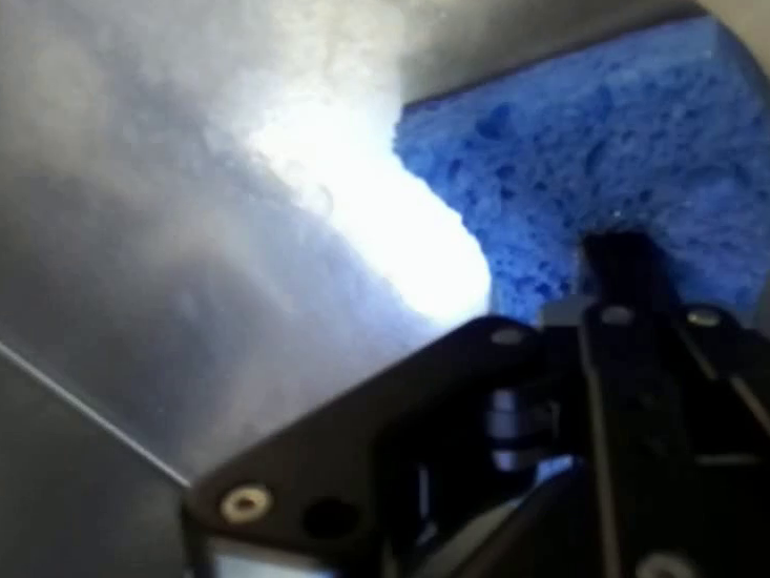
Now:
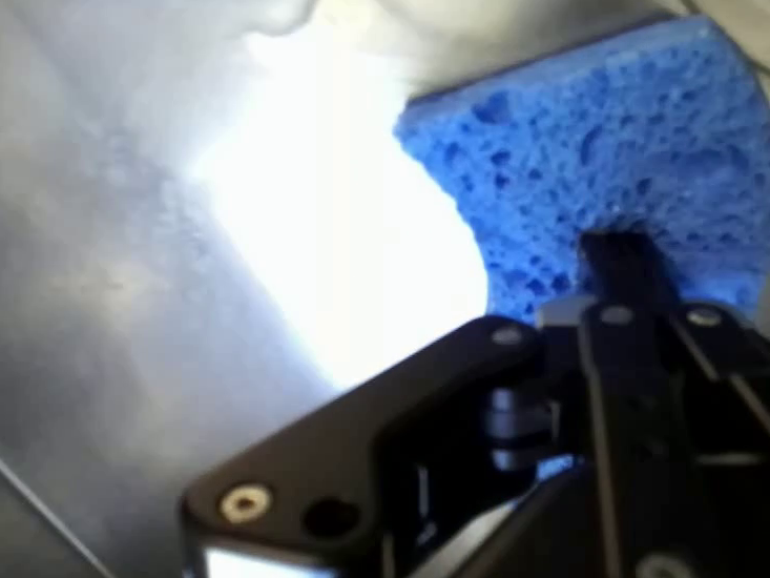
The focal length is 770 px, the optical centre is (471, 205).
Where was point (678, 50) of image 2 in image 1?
moved
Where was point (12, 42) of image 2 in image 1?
out of view
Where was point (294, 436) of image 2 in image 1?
on the gripper
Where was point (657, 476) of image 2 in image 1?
on the gripper
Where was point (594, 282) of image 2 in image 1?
on the gripper
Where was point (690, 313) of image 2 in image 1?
on the gripper
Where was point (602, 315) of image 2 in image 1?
on the gripper
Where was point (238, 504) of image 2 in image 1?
on the gripper
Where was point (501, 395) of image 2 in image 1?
on the gripper
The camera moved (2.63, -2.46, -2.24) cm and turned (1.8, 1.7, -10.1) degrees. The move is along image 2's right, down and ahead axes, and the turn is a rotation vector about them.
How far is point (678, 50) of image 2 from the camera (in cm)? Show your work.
Match in image 1: it moved, so can't triangulate
Depth ≈ 14.7 cm
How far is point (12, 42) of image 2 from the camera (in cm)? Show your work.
Match in image 1: out of view, so can't triangulate
Depth ≈ 17.4 cm
